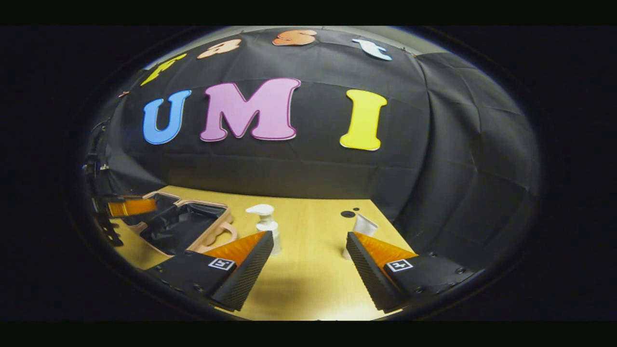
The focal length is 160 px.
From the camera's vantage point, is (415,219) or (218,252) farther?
(415,219)

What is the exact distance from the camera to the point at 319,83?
1.485ft

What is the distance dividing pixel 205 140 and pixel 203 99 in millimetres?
197

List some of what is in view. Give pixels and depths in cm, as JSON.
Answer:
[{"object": "wooden table", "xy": [308, 279], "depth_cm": 25.5}, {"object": "tapered tube", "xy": [361, 229], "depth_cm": 28.2}, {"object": "white pump bottle", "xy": [265, 226], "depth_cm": 29.1}]

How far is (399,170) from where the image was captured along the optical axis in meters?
0.605

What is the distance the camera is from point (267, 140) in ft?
1.676

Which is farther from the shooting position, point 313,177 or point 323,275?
point 313,177

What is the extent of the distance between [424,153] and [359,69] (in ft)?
1.715

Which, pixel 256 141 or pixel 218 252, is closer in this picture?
pixel 218 252

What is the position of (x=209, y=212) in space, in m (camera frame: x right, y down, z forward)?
(-0.324, 0.130, 0.409)

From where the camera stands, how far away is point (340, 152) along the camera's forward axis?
552 mm

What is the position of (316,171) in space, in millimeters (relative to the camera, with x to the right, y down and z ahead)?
(28, -26, 578)

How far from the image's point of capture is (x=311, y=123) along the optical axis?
1.654 feet

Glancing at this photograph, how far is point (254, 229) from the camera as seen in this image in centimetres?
41.5

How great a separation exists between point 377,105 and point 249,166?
0.562 m

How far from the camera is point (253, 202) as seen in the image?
576 millimetres

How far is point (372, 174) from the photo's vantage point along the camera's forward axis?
60.2 cm

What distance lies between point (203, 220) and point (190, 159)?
1.034 ft
